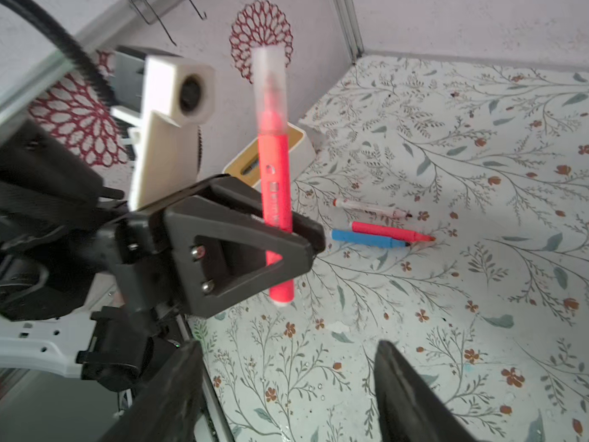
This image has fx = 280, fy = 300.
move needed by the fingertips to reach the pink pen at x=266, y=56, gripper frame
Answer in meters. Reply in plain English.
The fingertips will meet the pink pen at x=266, y=56 after a gripper-frame move of 0.007 m left, 0.083 m up and 0.073 m forward.

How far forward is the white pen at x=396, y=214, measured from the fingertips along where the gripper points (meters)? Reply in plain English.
Ignoring sideways offset, the white pen at x=396, y=214 is ahead of the fingertips along the gripper's pointing direction by 0.305 m.

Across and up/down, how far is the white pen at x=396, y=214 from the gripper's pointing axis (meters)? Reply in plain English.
In the gripper's frame, pointing the fingers straight at the white pen at x=396, y=214 calls for a shift of 0.167 m right and 0.128 m down.

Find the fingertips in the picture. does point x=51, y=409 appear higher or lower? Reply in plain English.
Point x=51, y=409 is lower in the picture.

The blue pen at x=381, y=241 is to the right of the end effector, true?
yes

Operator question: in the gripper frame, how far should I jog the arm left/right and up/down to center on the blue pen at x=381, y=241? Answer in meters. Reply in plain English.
The in-plane displacement from the gripper axis to the blue pen at x=381, y=241 amounts to 0.140 m right and 0.153 m down.

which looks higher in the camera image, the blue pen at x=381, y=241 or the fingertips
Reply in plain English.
The blue pen at x=381, y=241 is higher in the camera image.

